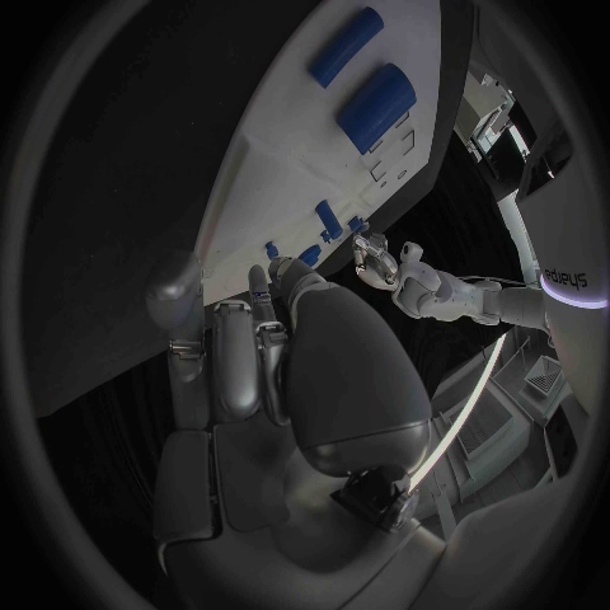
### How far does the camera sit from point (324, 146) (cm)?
~13.0 centimetres

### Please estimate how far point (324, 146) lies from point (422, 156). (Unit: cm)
~27.3 centimetres

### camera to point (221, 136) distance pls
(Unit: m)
~0.081 metres

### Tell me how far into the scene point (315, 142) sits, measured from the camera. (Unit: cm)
~12.1 centimetres

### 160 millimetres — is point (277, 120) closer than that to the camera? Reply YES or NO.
YES

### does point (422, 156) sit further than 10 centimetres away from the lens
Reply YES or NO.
YES

